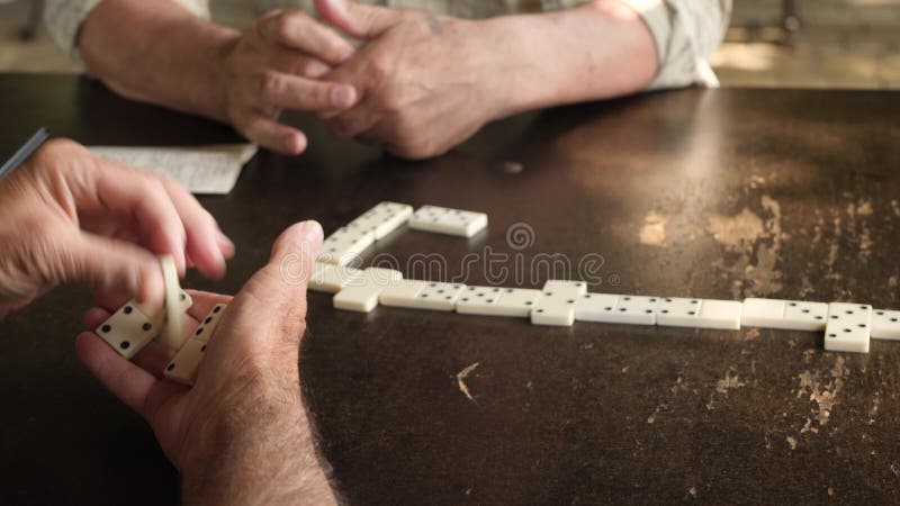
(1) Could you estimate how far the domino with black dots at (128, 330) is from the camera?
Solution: Close to 0.850 m.
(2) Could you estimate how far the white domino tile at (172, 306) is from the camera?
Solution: Close to 0.842 m.
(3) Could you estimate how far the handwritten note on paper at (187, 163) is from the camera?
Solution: Close to 1.159 m.
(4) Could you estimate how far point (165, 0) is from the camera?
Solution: Close to 1.359 m.
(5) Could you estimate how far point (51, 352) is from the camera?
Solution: Close to 0.885 m.
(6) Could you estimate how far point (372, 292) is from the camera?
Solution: Close to 0.930 m.
